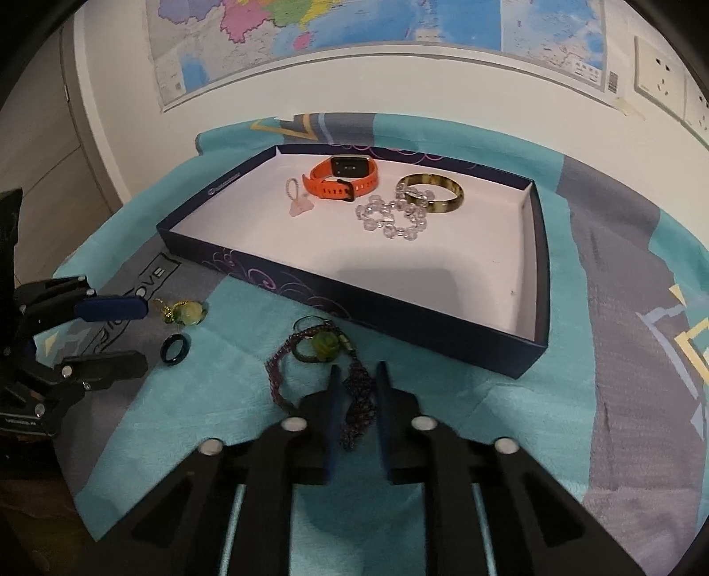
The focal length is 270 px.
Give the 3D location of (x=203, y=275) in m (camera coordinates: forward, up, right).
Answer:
(0.188, 0.024, -0.119)

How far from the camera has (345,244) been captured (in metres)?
0.19

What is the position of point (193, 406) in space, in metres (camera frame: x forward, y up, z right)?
(0.122, -0.054, -0.089)

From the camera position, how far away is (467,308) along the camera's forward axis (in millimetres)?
147

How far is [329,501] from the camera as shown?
9.2cm

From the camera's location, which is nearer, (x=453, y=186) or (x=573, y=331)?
(x=573, y=331)

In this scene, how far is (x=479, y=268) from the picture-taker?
166mm

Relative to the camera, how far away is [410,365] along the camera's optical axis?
0.13m

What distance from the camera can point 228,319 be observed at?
0.518 ft

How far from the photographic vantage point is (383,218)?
0.21 m

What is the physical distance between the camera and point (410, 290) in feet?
0.52

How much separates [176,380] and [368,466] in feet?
0.39

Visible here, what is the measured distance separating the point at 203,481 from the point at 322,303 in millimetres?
108

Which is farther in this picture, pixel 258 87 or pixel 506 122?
pixel 258 87

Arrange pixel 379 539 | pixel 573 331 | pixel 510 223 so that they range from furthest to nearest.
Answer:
1. pixel 510 223
2. pixel 573 331
3. pixel 379 539

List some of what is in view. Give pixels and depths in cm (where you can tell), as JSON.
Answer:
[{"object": "navy tray", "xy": [354, 305], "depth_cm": 13.2}, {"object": "purple cord necklace", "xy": [273, 374]}]

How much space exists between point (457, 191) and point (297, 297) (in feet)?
0.58

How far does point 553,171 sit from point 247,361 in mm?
368
